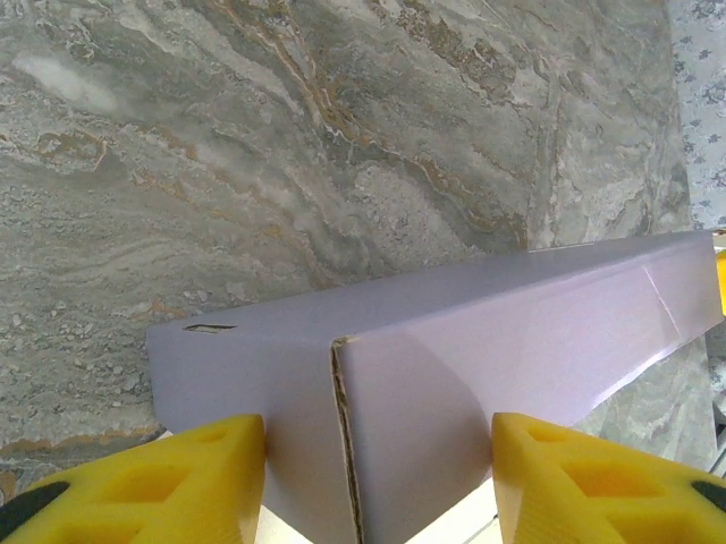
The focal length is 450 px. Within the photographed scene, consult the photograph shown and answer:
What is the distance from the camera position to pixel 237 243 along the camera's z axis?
0.680ft

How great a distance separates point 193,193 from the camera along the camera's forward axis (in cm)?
19.6

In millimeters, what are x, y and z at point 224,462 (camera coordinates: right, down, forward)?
(-23, 31, 71)

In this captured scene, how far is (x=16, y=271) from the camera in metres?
0.157

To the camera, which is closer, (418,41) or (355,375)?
(355,375)

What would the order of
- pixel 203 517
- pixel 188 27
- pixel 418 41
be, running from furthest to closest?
pixel 418 41, pixel 188 27, pixel 203 517

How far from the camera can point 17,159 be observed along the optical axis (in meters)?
0.159

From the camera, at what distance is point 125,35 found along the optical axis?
7.14 inches

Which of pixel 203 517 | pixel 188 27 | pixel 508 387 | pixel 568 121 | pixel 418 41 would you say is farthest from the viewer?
pixel 568 121

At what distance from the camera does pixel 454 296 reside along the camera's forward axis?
10.5 cm

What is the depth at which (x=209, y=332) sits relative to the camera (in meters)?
0.117

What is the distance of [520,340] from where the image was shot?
0.100m

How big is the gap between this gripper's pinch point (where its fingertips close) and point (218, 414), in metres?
0.047

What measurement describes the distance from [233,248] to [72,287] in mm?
65

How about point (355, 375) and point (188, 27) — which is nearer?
point (355, 375)

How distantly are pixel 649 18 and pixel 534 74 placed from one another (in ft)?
0.935

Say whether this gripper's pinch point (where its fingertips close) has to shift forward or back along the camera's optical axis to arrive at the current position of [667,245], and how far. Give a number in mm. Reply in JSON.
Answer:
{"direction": "forward", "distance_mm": 66}

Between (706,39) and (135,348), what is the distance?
785 millimetres

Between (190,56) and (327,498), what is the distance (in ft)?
0.642

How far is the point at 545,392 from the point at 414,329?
0.046 m

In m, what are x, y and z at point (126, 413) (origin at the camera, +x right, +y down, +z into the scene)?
(-0.097, 0.056, 0.176)

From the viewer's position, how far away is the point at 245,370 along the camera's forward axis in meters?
0.098

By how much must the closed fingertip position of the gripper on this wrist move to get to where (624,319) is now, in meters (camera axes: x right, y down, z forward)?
(0.075, -0.021, 0.040)

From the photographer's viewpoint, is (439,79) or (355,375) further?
(439,79)

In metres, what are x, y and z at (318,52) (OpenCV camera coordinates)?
(-0.027, -0.119, 0.238)

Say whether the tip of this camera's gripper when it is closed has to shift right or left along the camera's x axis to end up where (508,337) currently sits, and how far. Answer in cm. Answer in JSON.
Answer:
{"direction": "right", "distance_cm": 2.9}

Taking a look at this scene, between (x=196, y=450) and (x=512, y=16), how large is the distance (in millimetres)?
389
